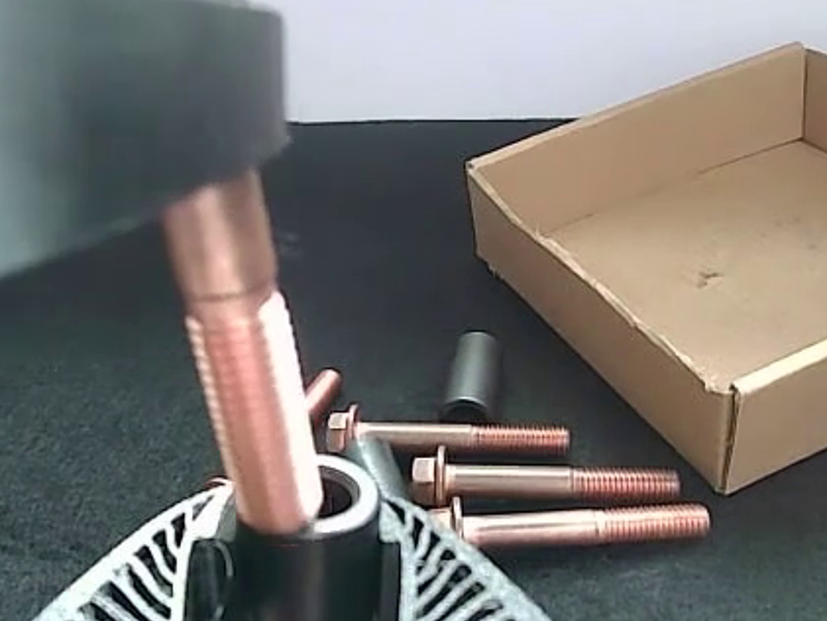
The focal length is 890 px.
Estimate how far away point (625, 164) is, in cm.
36.0
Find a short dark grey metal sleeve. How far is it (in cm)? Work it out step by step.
Location: (472, 395)
Edges: (448, 376), (499, 376)
Size in the image = 499 - 448 = 51 px
Real size ≈ 1.7 cm
Depth = focal length * real size / size in the image = 890 * 1.7 / 51 = 29.7 cm
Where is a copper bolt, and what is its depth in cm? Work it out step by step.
Location: (411, 437)
Edges: (327, 429), (568, 431)
Size in the image = sqrt((568 - 327)^2 + (431 - 429)^2) = 241 px
Real size ≈ 7.6 cm
Depth = focal length * real size / size in the image = 890 * 7.6 / 241 = 28.1 cm
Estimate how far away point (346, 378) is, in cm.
33.0
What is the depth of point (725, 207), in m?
0.354
